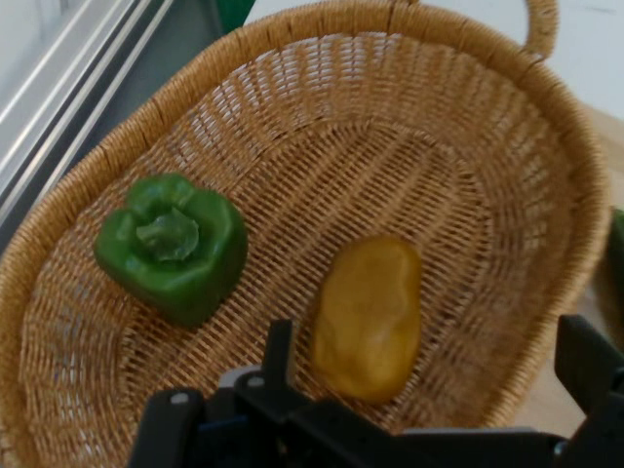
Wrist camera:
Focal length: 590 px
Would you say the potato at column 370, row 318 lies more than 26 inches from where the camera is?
No.

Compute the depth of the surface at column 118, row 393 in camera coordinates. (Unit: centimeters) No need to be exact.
34

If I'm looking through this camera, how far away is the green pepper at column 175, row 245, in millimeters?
309

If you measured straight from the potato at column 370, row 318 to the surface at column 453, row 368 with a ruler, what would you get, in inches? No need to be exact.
3

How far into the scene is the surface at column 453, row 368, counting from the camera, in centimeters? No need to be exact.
33

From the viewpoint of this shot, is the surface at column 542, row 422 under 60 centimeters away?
Yes.

